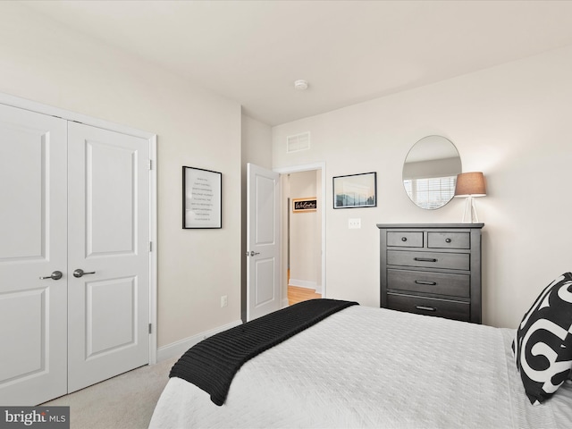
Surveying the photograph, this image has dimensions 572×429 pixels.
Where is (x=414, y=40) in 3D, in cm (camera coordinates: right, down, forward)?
(100, -135, 243)

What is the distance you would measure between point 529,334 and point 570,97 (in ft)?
7.69

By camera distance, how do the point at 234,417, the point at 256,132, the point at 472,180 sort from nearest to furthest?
the point at 234,417 → the point at 472,180 → the point at 256,132

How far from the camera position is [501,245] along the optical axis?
277cm

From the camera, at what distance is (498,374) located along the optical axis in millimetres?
1225

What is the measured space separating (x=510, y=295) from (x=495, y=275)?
0.19 m

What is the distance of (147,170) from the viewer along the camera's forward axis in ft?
9.04

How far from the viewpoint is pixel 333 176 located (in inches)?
152

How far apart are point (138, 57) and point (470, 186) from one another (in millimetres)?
3071

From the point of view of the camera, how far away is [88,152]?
7.82 feet

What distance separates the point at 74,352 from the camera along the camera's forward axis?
7.47 ft

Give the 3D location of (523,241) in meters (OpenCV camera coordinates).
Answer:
(2.03, 0.23, 2.67)

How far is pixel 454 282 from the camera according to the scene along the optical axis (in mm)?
2576

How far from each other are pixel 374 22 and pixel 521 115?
5.19 ft

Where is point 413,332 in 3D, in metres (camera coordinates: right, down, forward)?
(0.70, 0.64, 1.71)

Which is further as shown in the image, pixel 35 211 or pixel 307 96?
pixel 307 96

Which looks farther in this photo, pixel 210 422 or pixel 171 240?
pixel 171 240

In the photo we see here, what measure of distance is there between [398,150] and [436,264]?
1.34 metres

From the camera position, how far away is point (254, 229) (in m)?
3.80

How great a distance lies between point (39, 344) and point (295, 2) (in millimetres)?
2834

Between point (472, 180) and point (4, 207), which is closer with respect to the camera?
point (4, 207)

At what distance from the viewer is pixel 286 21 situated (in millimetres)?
2191

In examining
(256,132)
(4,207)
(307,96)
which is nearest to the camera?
(4,207)
